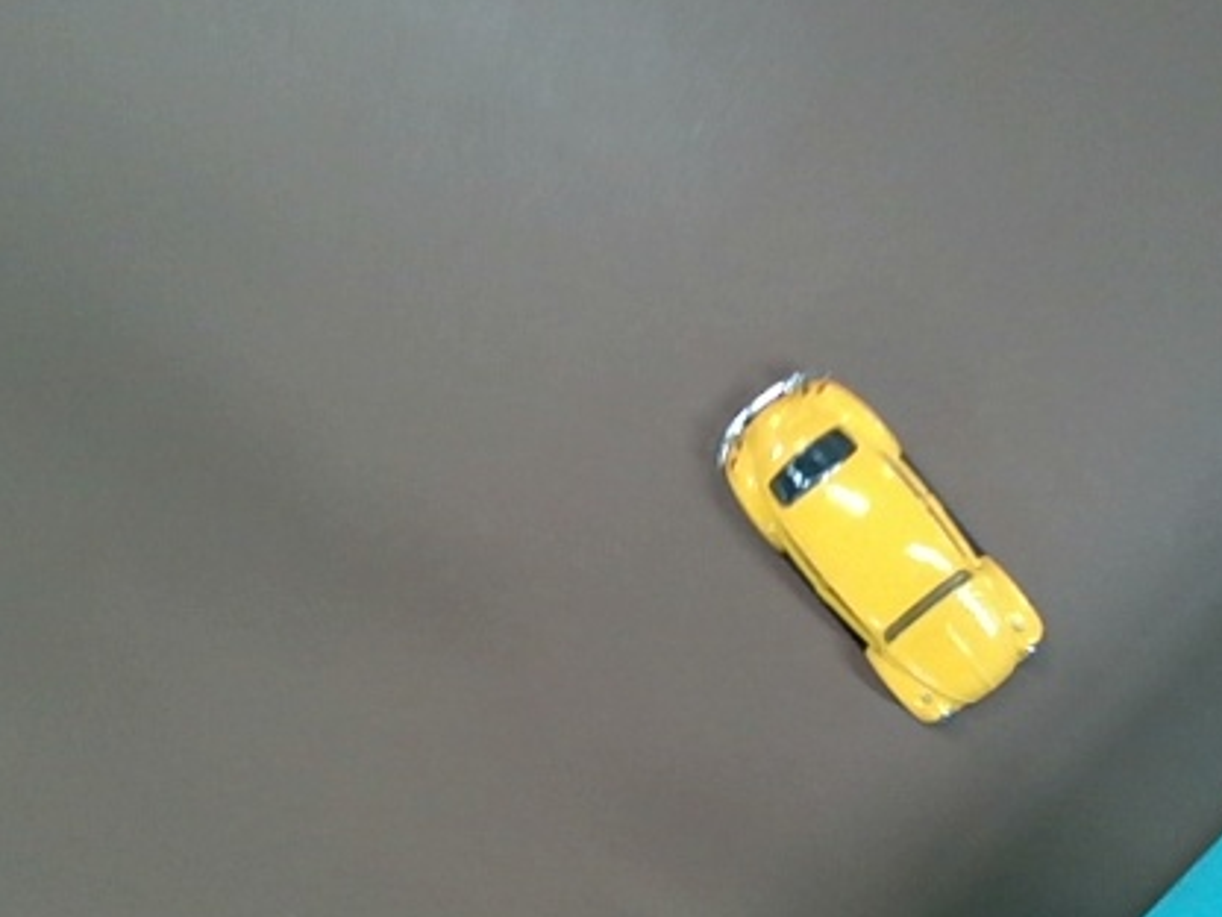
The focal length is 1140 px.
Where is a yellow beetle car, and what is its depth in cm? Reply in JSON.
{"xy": [821, 474], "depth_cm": 31.3}
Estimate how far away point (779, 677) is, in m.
0.352
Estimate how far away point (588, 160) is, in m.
0.328
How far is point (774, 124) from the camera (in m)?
0.325
